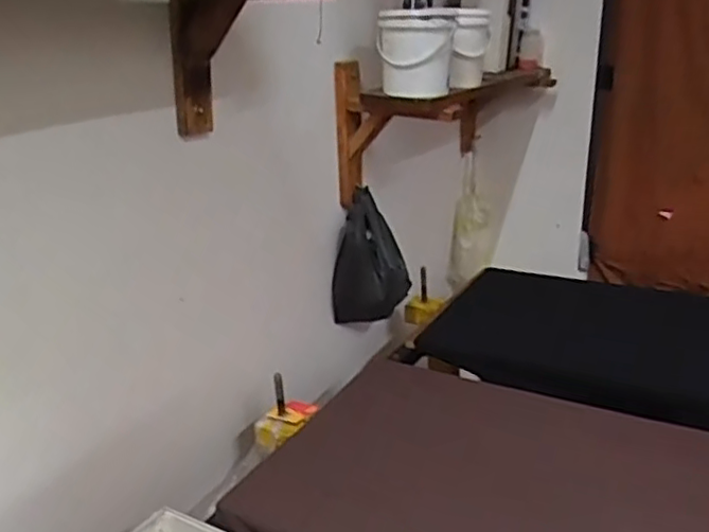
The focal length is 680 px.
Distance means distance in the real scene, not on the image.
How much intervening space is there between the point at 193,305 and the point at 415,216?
29.61 inches

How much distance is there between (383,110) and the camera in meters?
1.121

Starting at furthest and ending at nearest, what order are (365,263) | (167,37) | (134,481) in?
(365,263) → (134,481) → (167,37)

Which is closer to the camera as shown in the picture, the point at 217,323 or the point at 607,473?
the point at 607,473

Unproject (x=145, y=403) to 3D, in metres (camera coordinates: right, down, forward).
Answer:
(-0.313, 0.206, 1.021)

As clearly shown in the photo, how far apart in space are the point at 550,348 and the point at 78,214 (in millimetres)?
923

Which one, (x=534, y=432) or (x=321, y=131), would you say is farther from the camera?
(x=321, y=131)

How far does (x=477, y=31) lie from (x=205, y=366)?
0.699m

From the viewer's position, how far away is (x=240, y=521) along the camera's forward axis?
793 millimetres

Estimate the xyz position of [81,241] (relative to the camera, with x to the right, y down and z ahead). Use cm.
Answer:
(-36.1, -3.3, 90.1)

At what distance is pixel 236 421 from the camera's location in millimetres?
1123

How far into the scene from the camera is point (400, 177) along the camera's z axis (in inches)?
62.16

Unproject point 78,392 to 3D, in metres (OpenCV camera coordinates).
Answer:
(-0.385, 0.177, 0.951)

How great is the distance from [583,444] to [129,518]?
2.156ft

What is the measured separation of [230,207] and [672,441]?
0.701 m

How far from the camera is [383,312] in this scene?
4.243 feet

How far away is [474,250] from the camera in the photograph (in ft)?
5.552

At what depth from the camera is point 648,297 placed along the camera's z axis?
1322 mm

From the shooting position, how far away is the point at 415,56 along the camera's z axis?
3.339 feet

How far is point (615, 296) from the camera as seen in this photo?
52.30 inches

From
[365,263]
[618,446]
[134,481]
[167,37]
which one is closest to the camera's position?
[167,37]

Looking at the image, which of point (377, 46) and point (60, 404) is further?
point (377, 46)

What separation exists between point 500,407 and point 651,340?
0.520 meters
